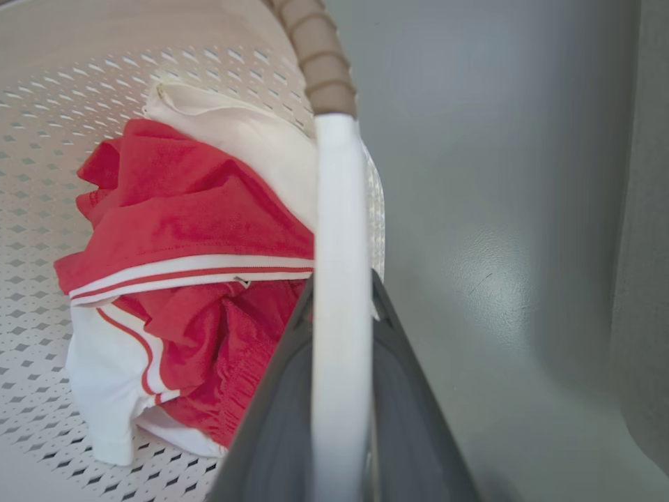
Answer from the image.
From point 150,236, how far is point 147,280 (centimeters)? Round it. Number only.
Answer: 2
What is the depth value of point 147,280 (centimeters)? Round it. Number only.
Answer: 15
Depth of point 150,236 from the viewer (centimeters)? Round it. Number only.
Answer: 15
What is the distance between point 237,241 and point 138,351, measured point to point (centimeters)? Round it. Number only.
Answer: 8
